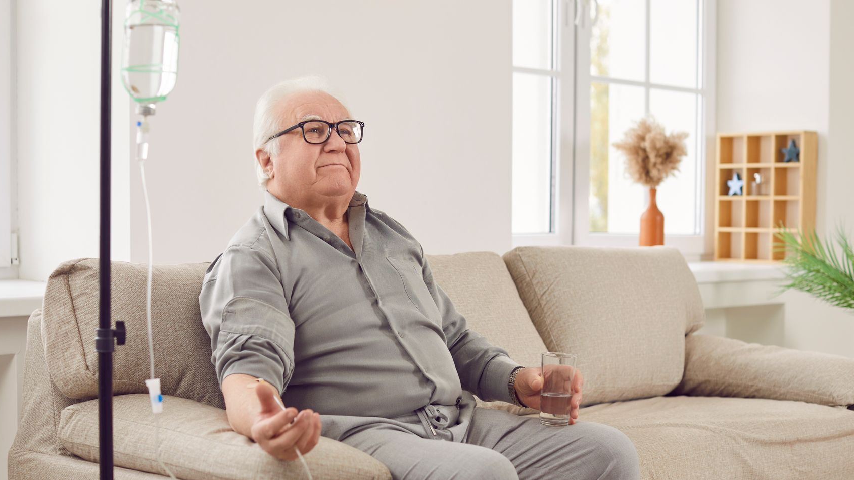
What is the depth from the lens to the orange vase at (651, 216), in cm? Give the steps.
Edges: (651, 187), (651, 246)
Real span parallel to the image plane ≈ 24.2 cm
Apparent span = 246 - 187 = 59 px
Focal length ≈ 920 px
Distance = focal length × real span / apparent span = 920 × 24.2 / 59 = 377.4 cm
